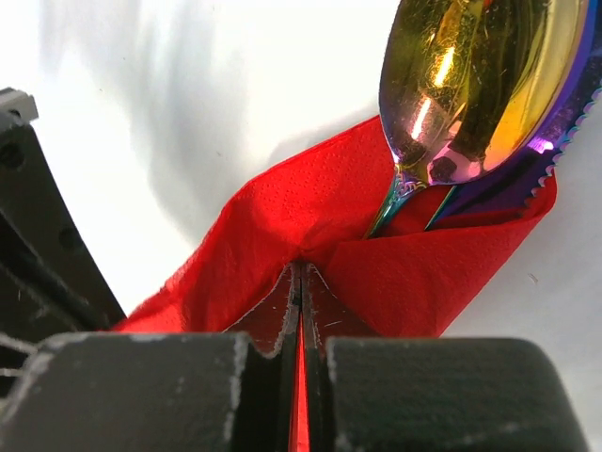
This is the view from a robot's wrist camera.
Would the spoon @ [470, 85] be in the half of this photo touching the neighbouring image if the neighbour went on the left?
no

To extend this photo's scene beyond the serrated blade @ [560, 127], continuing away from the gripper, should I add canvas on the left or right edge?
right

